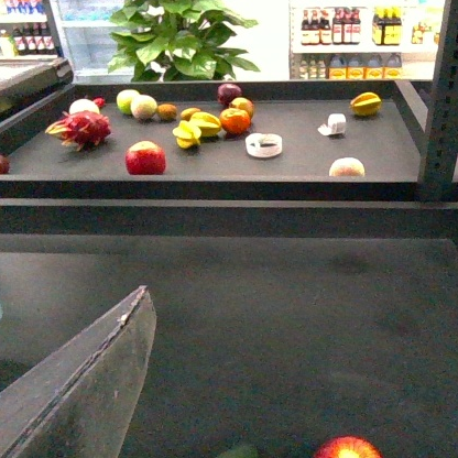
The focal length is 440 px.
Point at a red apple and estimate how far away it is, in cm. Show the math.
Position in the image: (145, 157)
Endpoints: (126, 157), (165, 157)
Size in the image = 165 - 126 = 39 px
Actual size ≈ 9.9 cm
Distance from the camera = focal length · actual size / size in the image = 440 · 9.9 / 39 = 111.7 cm
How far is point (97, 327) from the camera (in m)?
0.08
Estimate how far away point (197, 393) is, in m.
0.59
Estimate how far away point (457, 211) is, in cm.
85.4
